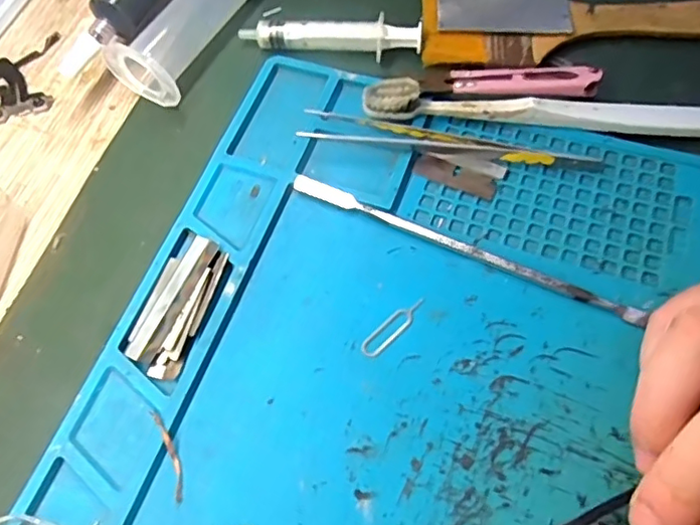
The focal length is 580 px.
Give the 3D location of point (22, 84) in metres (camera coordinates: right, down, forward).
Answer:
(-0.174, -0.094, 0.307)

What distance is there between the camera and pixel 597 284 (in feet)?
0.772

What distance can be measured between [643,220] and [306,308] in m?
0.147

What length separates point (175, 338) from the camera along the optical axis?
0.230 meters

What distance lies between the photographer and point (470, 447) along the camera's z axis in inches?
8.31

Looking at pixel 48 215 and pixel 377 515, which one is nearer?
pixel 377 515

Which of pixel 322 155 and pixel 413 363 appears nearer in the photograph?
pixel 413 363

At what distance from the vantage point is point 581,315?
23.0cm

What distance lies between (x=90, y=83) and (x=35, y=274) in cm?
11.3

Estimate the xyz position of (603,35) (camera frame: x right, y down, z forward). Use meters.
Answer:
(0.127, -0.113, 0.293)

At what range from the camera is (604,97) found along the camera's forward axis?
274 mm

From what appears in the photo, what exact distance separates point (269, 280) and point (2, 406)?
0.383ft

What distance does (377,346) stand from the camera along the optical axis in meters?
0.229

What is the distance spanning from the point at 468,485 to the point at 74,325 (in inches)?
6.78

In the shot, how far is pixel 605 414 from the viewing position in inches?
8.38

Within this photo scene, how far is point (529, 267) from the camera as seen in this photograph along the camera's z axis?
23.6 cm

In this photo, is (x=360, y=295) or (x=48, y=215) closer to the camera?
(x=360, y=295)

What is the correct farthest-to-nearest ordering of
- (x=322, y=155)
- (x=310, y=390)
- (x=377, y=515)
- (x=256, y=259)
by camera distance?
(x=322, y=155) > (x=256, y=259) > (x=310, y=390) > (x=377, y=515)

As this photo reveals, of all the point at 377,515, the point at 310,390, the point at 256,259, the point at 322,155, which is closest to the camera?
the point at 377,515

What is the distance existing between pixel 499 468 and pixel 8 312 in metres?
0.210

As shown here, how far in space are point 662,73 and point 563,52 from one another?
0.156 ft

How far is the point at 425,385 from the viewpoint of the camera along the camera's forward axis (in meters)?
0.222

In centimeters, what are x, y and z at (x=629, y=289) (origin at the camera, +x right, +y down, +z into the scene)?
(11.2, 1.1, 23.4)
